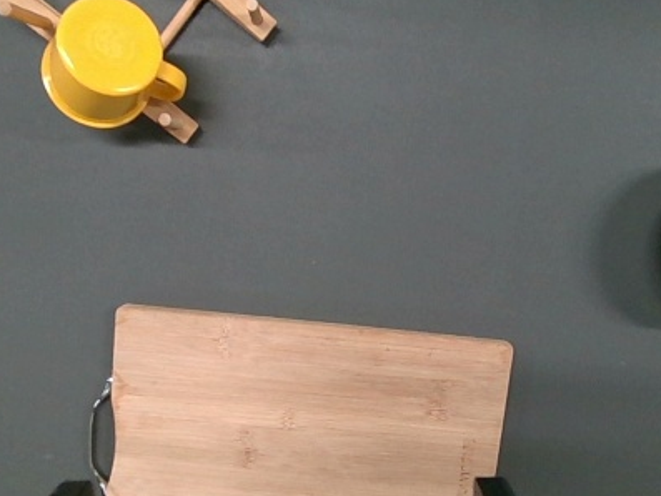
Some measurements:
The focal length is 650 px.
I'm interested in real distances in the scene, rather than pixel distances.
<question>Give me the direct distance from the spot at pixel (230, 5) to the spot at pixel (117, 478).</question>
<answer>About 0.398 m.</answer>
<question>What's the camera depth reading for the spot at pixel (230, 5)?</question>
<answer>About 0.494 m.</answer>
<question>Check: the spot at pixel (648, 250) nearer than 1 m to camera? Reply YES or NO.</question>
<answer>YES.</answer>
